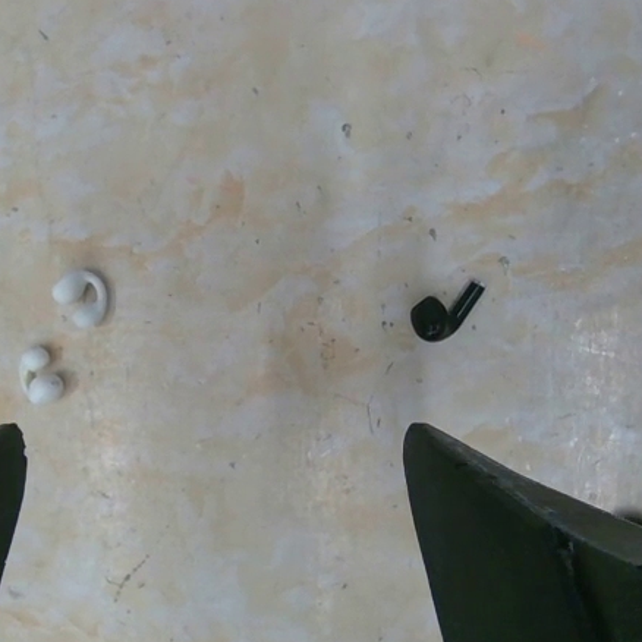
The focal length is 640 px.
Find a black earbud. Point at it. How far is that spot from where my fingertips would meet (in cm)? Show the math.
Where the fingertips would meet: pixel (213, 436), depth ≈ 14.9 cm
Black earbud: pixel (434, 321), depth ≈ 25.1 cm
Ahead = object depth − fingertip depth = 25.1 − 14.9 = 10.2 cm
Right of the fingertips ≈ 8.5 cm
Down from the fingertips ≈ -3.1 cm
Distance = √(ahead² + right² + down²) = √(10.2² + 8.5² + (-3.1)²) = 13.6 cm
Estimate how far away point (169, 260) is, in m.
0.29
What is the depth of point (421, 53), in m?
0.26
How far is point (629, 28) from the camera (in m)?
0.23
